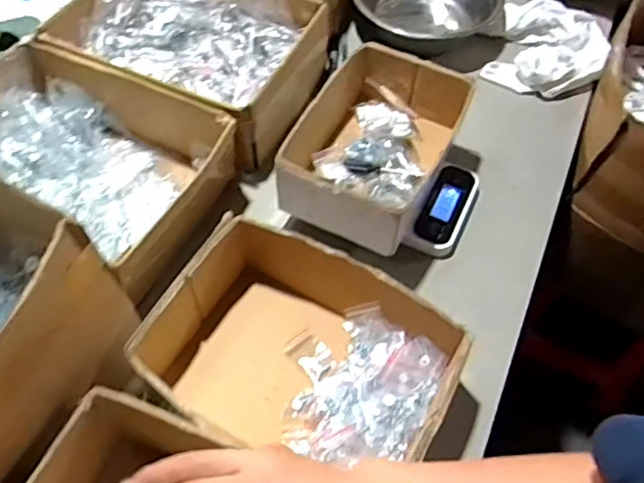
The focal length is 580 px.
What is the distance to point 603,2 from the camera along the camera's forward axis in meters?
1.178

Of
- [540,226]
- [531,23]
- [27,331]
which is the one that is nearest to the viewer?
[27,331]

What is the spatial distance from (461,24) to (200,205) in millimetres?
607

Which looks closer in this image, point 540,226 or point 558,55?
point 540,226

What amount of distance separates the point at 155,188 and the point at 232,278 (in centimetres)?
17.5

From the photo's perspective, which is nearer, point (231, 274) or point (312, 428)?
point (312, 428)

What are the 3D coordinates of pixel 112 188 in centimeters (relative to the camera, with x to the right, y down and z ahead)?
(-27.1, -6.8, 75.3)

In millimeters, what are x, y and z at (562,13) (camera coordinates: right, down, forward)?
(411, -388, 995)

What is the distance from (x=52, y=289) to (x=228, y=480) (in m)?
0.204

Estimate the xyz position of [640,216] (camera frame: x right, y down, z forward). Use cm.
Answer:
(49.2, -3.8, 90.1)

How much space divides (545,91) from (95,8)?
2.313ft

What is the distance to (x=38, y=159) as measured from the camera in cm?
71.3

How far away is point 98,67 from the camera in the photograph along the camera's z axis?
74.6 centimetres

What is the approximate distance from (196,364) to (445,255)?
338 mm

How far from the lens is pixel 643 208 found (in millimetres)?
885

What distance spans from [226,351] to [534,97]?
2.083ft

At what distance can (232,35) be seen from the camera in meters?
0.904

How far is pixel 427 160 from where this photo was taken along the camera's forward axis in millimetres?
803

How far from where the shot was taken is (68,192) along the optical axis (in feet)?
2.317

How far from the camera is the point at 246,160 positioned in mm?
787

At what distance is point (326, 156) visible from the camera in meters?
0.773

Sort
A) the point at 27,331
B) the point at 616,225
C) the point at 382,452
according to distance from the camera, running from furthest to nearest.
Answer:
the point at 616,225, the point at 382,452, the point at 27,331

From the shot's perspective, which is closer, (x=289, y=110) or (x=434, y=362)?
(x=434, y=362)
